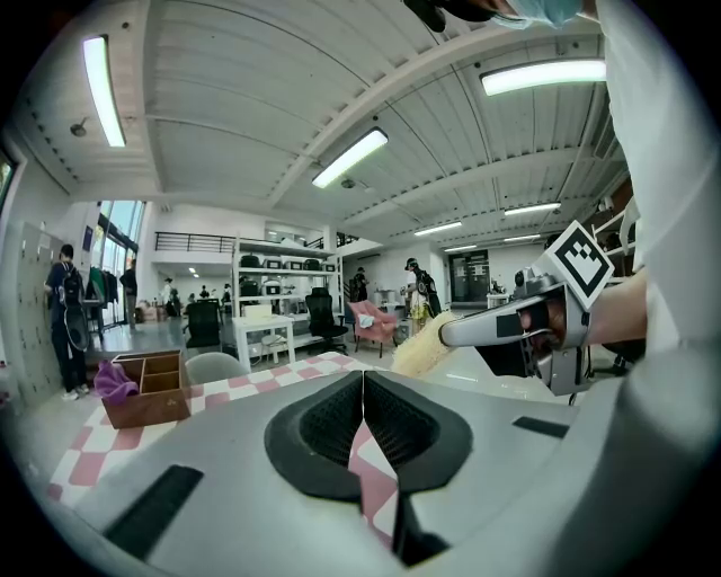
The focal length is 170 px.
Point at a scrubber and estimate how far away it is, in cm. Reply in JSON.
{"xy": [424, 352], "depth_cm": 16.7}
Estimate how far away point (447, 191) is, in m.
2.813
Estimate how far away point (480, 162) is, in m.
1.942
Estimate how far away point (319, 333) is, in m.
2.527
